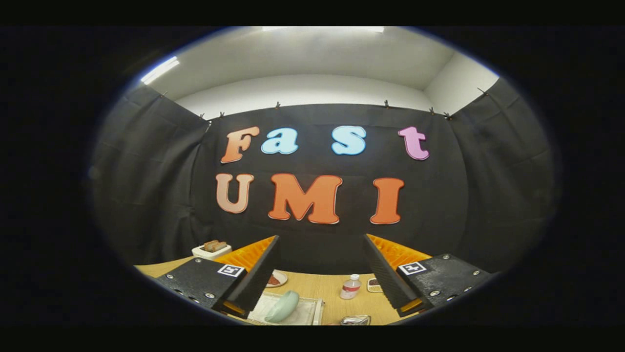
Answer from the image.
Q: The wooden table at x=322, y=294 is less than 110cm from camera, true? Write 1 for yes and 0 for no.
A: 1
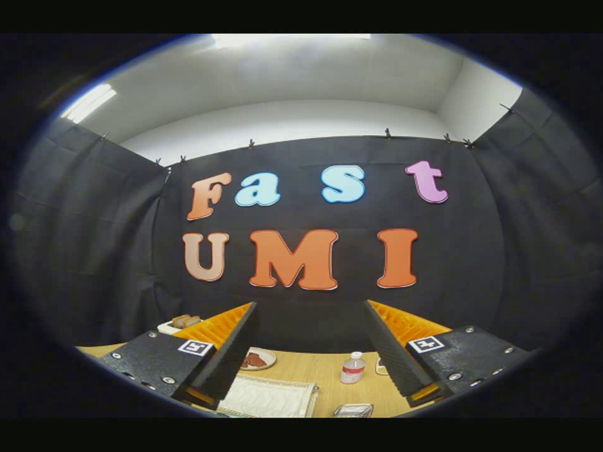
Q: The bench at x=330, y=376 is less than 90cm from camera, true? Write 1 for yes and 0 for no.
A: 1
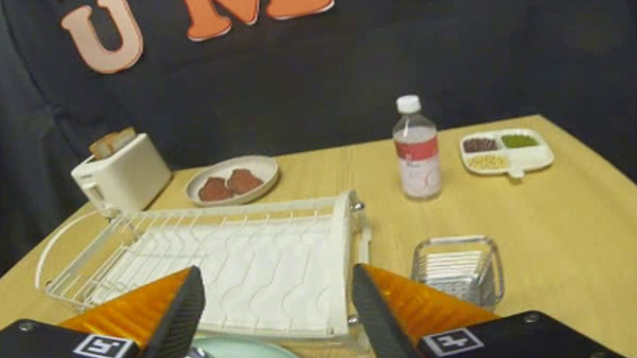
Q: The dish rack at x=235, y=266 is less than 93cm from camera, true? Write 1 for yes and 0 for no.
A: 1
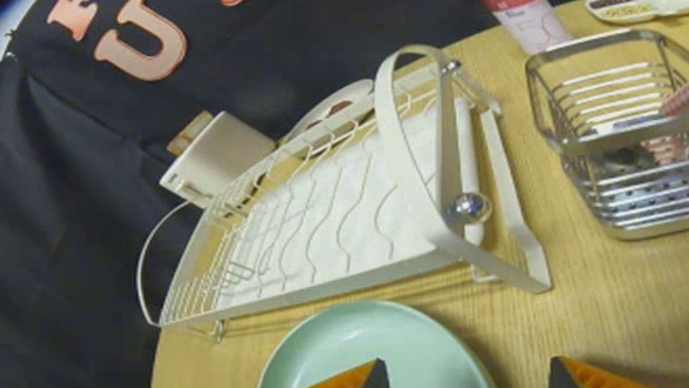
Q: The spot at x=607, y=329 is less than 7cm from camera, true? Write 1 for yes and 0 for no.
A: 0
